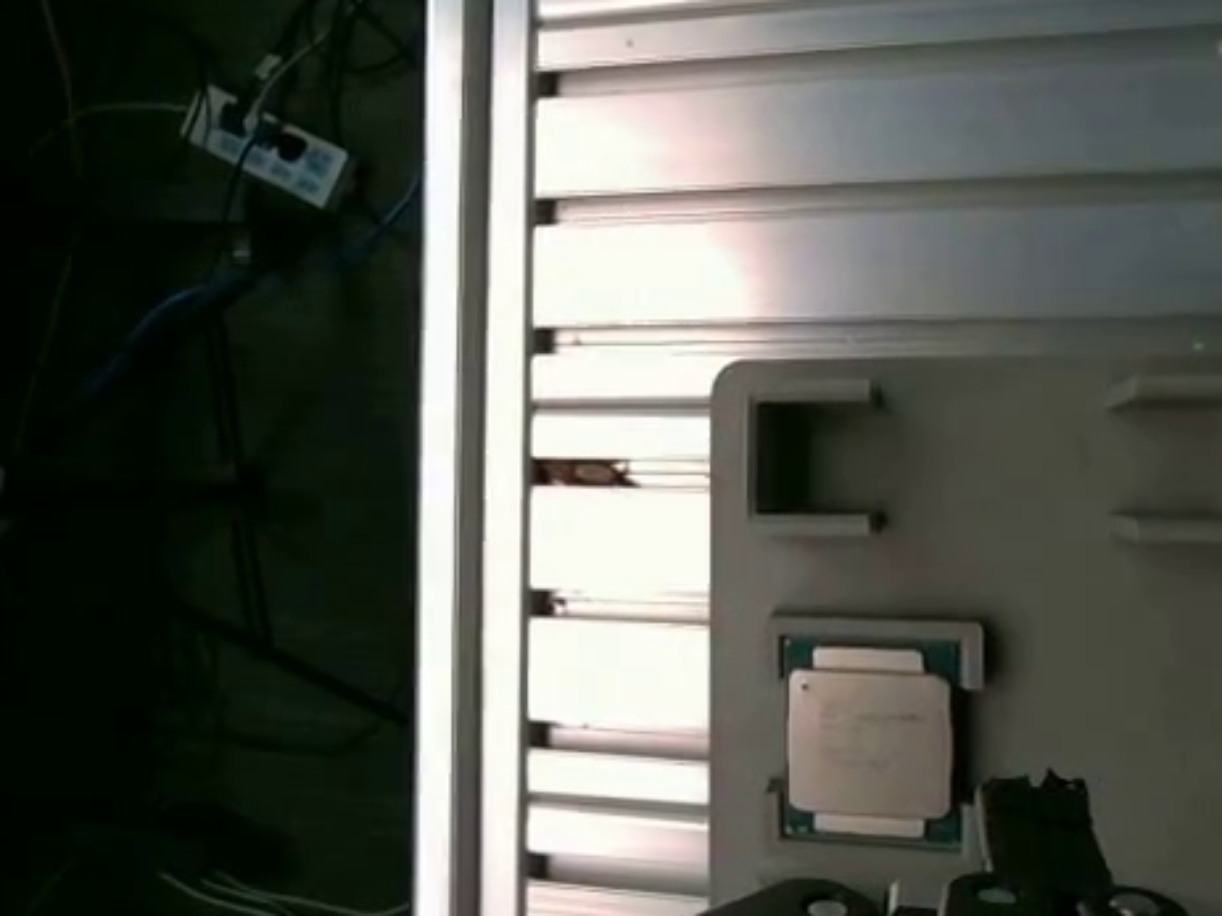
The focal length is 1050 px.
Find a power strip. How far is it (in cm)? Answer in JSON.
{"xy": [315, 175], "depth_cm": 116.3}
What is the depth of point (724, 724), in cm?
28.4
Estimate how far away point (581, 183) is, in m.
0.309
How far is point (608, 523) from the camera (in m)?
0.303
